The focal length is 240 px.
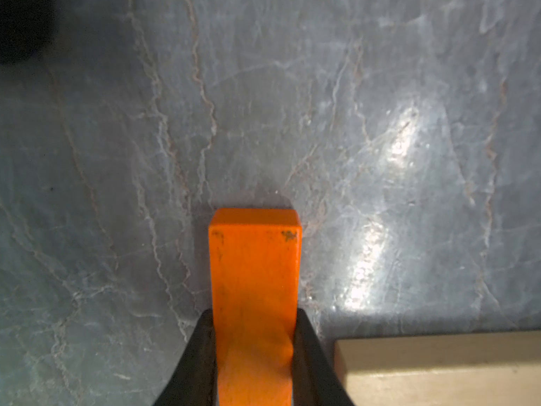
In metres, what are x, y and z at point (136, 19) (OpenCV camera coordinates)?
(-0.040, -0.051, 0.066)

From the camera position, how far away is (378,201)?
0.286 ft

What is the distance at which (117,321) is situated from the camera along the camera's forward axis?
10.0cm

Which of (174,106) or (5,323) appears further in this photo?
(5,323)

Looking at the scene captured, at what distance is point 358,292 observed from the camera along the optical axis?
0.325 feet

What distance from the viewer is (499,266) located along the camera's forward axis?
0.098 m

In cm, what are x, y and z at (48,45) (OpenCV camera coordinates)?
(-6.8, -4.5, 6.7)

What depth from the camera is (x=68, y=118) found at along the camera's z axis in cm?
7.4

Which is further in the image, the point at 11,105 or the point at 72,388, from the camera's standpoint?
the point at 72,388

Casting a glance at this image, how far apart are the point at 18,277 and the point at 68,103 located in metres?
0.073

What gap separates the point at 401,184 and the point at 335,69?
0.043 metres

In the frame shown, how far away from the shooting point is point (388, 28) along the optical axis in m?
0.070

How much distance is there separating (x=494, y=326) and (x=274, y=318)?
9.7 cm

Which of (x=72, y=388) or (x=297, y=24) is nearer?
(x=297, y=24)

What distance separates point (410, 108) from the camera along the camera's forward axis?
0.255 ft

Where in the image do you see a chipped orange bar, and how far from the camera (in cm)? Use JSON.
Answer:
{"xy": [255, 268], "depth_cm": 7.5}

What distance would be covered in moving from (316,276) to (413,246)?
1.50 inches

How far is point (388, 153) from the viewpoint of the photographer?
0.082 m
